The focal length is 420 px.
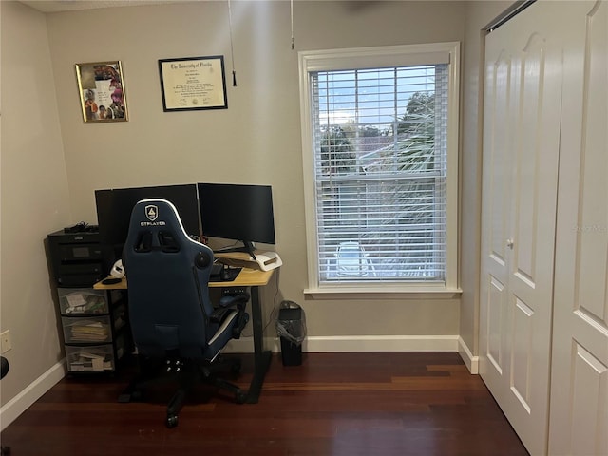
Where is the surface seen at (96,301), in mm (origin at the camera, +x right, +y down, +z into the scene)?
(-1407, 499, 2820)

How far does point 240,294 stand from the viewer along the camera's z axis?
99.4 inches

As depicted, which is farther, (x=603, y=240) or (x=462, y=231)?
(x=462, y=231)

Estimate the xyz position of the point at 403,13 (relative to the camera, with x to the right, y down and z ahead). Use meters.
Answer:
(0.64, -1.38, 2.68)

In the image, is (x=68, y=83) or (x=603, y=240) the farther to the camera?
(x=68, y=83)

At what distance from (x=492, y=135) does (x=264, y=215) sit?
142cm

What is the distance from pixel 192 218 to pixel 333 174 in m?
1.02

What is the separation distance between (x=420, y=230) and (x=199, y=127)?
170 centimetres

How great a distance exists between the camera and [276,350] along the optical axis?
3.13m

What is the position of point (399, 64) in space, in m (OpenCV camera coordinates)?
(0.62, -1.07, 2.71)

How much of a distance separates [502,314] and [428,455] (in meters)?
0.83

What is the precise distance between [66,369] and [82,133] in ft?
5.46

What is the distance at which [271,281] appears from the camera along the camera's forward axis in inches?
120

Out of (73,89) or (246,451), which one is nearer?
(246,451)

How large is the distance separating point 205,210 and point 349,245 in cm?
104

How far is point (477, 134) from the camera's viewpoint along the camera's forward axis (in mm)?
2480

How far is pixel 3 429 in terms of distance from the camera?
235 centimetres

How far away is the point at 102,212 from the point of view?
2652mm

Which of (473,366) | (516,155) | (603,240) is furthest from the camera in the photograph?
(473,366)

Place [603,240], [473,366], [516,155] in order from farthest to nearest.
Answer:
[473,366] > [516,155] > [603,240]

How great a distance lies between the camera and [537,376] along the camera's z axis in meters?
1.88

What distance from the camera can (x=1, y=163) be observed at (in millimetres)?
2434

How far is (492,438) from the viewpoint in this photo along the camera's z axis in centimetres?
211
